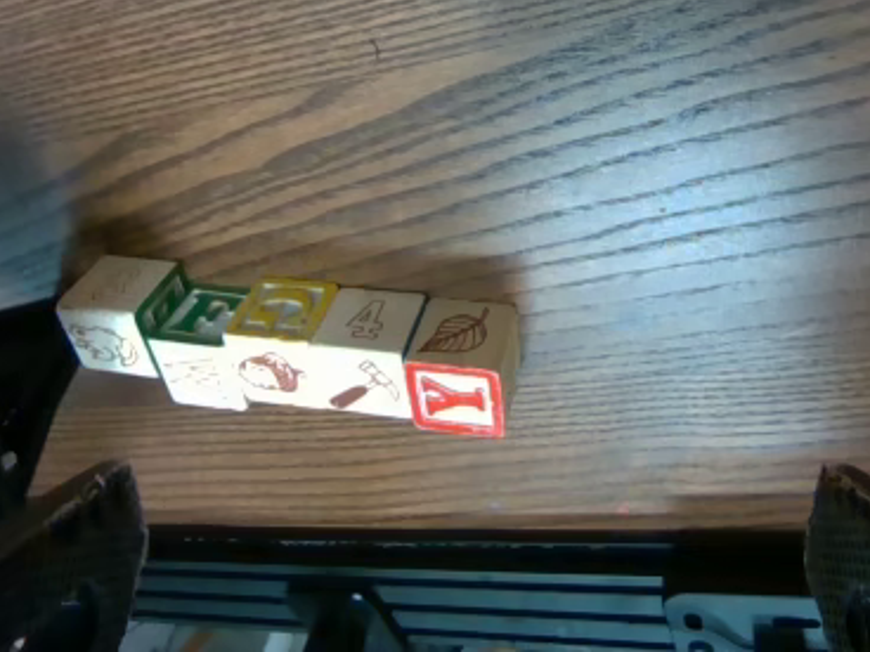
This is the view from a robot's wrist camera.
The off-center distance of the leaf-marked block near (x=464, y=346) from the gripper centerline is 0.3 cm to the left.
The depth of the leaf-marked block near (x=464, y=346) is 23.3 cm.
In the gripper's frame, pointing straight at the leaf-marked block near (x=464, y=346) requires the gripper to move down.
